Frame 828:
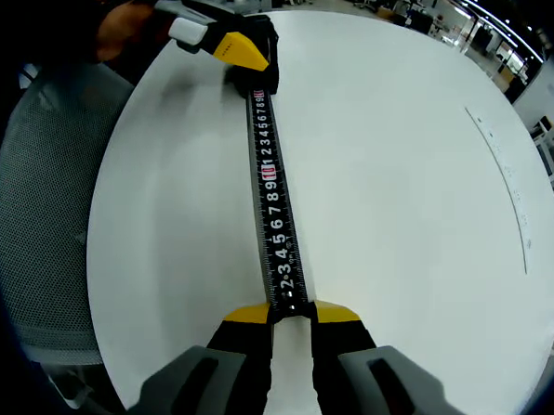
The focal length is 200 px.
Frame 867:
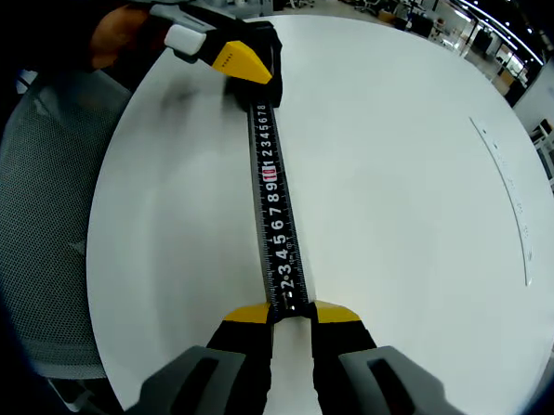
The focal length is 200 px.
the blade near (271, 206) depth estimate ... 131 millimetres
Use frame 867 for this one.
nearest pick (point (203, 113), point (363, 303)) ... point (363, 303)
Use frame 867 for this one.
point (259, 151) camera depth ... 148 millimetres
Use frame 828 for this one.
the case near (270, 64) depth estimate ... 157 millimetres
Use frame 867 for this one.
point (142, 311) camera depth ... 124 millimetres
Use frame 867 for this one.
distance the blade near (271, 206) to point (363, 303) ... 97 millimetres
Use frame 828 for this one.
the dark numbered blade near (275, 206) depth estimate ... 131 millimetres
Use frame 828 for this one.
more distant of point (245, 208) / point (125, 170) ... point (125, 170)
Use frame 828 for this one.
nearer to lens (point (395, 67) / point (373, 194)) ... point (373, 194)
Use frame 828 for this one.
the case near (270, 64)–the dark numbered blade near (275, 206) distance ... 143 millimetres
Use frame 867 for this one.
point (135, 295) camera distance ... 129 millimetres
